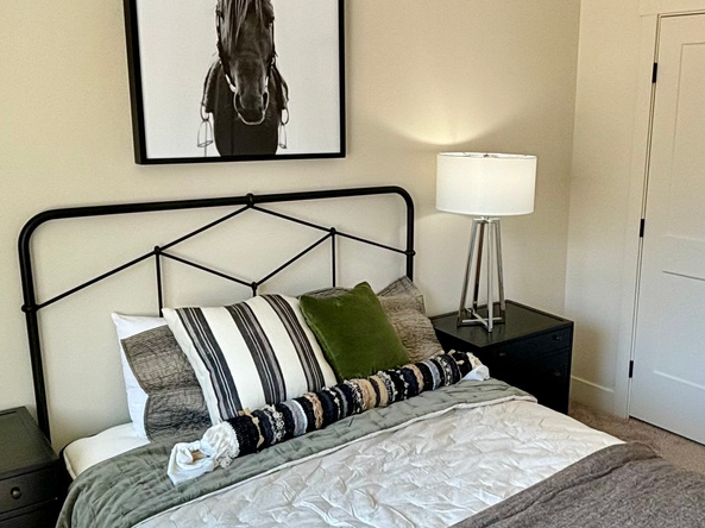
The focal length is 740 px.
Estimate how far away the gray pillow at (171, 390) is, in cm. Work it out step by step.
Opposite edges: (151, 329), (181, 439)
Actual size ≈ 37.2 cm
Size in pixels = √((181 - 151)² + (439 - 329)²) = 114 px
Distance from the camera = focal length · actual size / size in pixels = 740 · 37.2 / 114 = 241.5 cm
